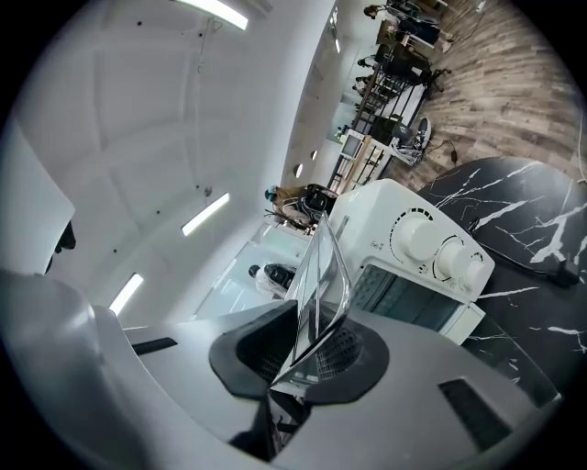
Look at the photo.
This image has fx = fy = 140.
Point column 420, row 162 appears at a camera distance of 1.34 m.
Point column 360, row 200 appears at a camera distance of 0.15 m.
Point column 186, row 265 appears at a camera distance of 2.70 m.
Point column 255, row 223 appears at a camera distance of 4.23 m.
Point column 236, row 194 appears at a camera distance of 3.71 m.
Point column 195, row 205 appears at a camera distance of 2.77 m.
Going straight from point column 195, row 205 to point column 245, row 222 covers 1.62 m.
